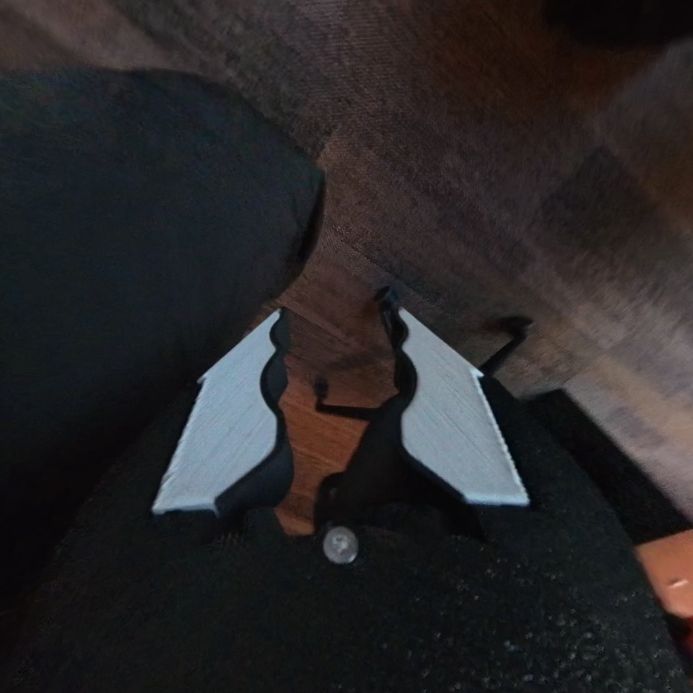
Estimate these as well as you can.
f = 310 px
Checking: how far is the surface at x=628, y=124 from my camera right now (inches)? Around 26.8 in
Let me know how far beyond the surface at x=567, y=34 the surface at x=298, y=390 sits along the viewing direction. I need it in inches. Around 18.8 in
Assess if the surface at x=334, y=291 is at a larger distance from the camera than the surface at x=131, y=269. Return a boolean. True
